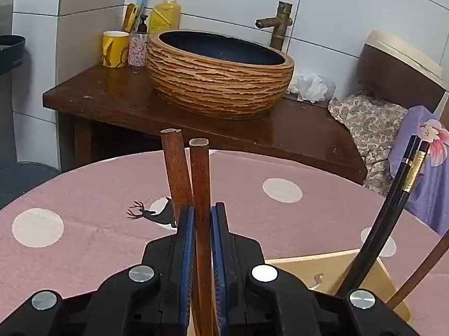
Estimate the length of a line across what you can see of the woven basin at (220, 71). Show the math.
Physical size ≈ 33.6 cm
Edge pixels: (146, 59), (284, 92)
Size in pixels = sqrt((284 - 146)^2 + (92 - 59)^2) = 142 px
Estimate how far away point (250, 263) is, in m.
0.084
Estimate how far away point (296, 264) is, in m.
0.186
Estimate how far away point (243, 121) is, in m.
0.739
